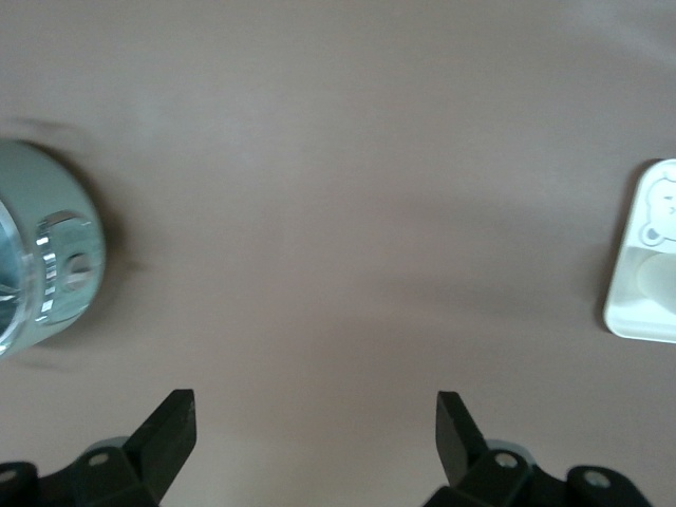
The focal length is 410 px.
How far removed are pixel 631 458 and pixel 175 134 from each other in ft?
2.417

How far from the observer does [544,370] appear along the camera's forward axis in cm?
53.6

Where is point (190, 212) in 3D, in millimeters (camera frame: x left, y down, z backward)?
(186, -56, -504)

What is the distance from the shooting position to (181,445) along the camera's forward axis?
138mm

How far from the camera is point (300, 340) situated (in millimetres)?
535

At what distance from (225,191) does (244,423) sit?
31.5 centimetres

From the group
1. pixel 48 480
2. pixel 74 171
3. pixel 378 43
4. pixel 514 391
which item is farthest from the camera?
pixel 514 391

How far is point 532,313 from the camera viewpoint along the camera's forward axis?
1.709 ft

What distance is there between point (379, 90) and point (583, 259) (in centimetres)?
32.4

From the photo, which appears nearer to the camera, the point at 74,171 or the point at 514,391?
the point at 74,171

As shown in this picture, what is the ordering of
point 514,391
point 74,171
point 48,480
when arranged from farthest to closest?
point 514,391, point 74,171, point 48,480

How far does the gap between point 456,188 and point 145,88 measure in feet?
1.266

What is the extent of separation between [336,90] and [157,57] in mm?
209

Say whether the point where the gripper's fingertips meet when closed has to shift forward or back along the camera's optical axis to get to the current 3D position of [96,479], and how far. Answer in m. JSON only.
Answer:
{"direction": "back", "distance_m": 0.067}

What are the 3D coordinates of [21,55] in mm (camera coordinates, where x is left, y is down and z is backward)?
(369, -234, -470)

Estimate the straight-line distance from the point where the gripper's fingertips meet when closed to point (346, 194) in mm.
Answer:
359

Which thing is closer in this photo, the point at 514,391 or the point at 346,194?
the point at 346,194

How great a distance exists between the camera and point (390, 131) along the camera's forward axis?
479 millimetres

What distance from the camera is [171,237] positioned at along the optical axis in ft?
1.676

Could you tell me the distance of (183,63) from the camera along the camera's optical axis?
469mm

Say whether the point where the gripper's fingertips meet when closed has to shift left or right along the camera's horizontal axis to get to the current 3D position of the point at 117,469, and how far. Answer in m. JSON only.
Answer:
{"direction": "left", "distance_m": 0.045}

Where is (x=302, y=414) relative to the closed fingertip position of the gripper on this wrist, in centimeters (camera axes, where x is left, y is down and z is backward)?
(4.3, 15.1, -39.3)

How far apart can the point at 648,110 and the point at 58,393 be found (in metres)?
0.830

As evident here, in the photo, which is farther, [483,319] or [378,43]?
[483,319]

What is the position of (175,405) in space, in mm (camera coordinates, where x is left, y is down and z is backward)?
(55, 49, -136)

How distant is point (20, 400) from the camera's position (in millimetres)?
564

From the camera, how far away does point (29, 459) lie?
1.912 feet
